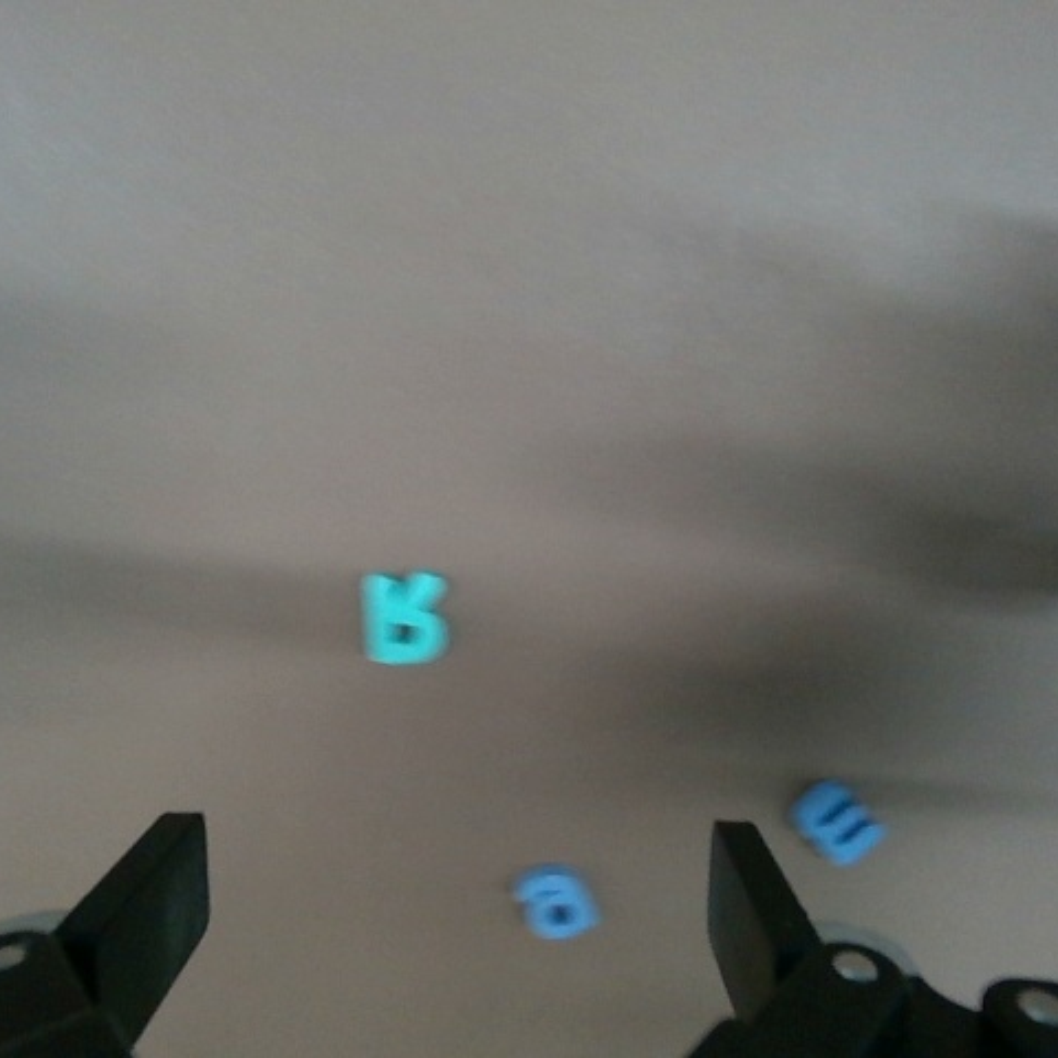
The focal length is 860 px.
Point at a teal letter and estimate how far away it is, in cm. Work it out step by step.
Position in the image: (406, 633)
Endpoints: (404, 578), (404, 664)
Size in pixels = 664 - 578 = 86 px
Actual size: about 3.2 cm
Depth = focal length * actual size / size in pixels = 860 * 3.2 / 86 = 32.0 cm
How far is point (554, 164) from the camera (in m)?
0.29
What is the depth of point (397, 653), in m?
0.32
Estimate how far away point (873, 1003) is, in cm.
9.7
